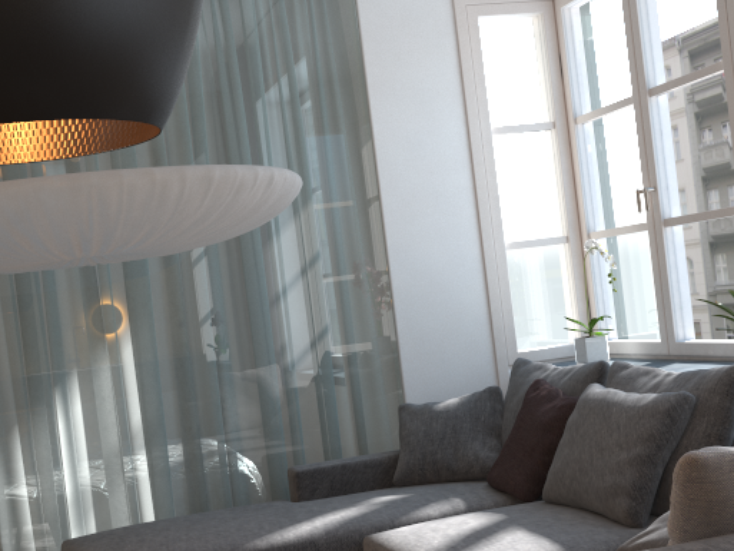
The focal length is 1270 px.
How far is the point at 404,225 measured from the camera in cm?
567

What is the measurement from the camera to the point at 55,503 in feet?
17.0

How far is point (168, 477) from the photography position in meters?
5.33

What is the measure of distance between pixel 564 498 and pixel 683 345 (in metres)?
1.19

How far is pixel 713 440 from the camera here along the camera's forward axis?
376cm

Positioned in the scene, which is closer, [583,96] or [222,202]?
[222,202]

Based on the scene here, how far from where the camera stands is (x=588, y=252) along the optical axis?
5.84 metres

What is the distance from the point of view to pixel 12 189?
3.41m

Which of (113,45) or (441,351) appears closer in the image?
(113,45)

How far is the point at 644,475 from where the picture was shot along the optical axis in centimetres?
379

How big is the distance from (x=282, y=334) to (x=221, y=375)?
323 millimetres

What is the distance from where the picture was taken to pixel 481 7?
581cm

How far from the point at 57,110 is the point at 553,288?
32.8m

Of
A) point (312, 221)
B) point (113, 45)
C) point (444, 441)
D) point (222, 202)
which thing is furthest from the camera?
point (312, 221)

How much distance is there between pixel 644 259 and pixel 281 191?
27.4 m

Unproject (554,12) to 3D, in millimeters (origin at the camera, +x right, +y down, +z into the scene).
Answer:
(867, -1216, 5924)

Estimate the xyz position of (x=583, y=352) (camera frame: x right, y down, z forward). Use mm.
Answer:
(931, 334, 5450)

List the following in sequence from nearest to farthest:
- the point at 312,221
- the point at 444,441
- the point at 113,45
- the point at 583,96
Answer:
the point at 113,45 < the point at 444,441 < the point at 312,221 < the point at 583,96

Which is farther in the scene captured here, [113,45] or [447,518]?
[447,518]

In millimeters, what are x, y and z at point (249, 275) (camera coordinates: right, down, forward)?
(-507, 2, 5465)

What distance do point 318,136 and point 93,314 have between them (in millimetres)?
1242

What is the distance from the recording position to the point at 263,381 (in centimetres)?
546

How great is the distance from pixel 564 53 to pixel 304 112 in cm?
125
